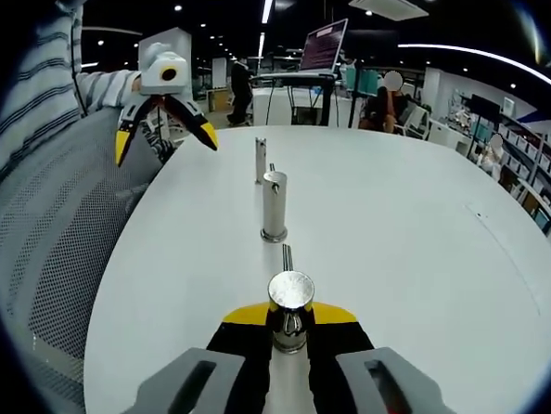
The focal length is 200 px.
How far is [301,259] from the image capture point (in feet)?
0.549

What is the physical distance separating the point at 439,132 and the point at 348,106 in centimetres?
192.2

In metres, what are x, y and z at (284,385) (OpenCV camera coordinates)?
(0.005, 0.108, 0.083)

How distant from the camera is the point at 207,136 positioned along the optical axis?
0.276m

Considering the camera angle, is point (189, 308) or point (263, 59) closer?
point (189, 308)

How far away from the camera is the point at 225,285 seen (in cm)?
14.4

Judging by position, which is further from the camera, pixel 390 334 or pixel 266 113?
pixel 266 113

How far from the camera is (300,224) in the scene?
8.07 inches

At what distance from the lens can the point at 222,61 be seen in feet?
14.318

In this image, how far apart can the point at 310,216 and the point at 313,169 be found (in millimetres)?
124

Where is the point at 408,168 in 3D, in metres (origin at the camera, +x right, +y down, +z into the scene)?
(0.289, -0.088, 0.353)

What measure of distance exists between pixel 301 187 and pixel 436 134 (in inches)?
137.01

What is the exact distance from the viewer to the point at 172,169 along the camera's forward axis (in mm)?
323

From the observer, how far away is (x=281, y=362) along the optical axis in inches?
3.80

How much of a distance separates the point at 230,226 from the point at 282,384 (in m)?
0.155

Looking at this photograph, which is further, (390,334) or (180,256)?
(180,256)

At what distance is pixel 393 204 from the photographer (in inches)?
9.39
